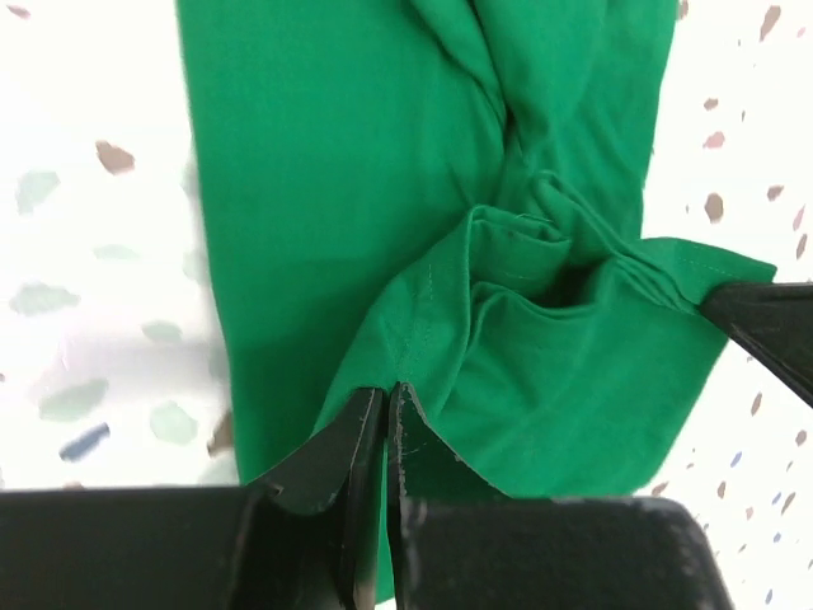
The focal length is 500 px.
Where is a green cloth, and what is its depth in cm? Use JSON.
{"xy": [422, 168], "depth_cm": 19.2}
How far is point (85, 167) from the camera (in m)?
0.145
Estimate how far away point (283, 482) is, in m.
0.075
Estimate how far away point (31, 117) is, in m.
0.136
